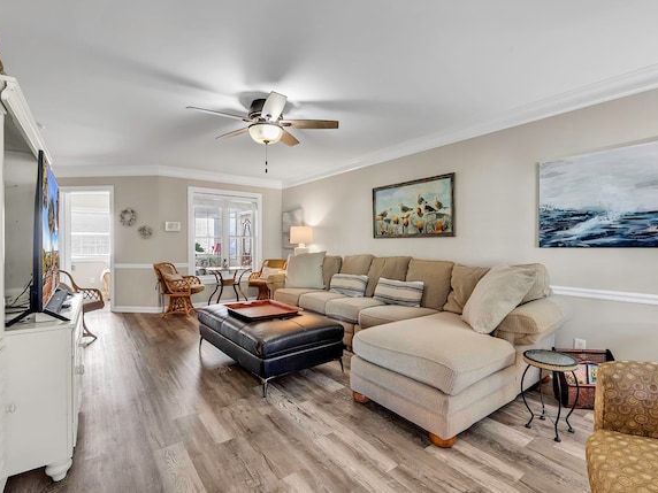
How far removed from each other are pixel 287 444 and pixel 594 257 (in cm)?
271

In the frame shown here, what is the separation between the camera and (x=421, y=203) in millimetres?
4021

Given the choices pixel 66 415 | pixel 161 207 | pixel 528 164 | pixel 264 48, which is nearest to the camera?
pixel 66 415

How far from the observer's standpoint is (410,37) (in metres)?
2.02

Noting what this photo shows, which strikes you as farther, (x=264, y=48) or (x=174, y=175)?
(x=174, y=175)

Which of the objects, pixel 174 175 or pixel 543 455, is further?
pixel 174 175

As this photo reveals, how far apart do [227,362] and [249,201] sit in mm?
3891

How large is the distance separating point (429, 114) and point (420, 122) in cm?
21

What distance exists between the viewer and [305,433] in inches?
80.1

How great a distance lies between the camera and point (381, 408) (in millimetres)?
2328

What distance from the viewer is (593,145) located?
2.61 m

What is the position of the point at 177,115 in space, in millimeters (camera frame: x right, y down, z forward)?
(-1471, -1281, 3304)

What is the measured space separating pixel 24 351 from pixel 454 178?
3.71 metres

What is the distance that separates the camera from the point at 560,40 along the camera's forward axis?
2.01m

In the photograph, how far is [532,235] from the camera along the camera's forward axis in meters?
3.00

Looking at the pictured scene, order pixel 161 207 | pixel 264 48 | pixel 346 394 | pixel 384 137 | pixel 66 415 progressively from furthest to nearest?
pixel 161 207, pixel 384 137, pixel 346 394, pixel 264 48, pixel 66 415

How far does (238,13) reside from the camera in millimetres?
1837

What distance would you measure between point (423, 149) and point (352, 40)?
2190 mm

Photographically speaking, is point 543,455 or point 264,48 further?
point 264,48

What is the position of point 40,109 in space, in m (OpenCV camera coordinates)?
(-2.70, -1.29, 3.24)

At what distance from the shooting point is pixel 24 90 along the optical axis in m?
2.80

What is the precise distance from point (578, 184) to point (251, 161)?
4162 mm

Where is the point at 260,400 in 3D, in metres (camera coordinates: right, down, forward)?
(-0.50, 1.14, 2.49)
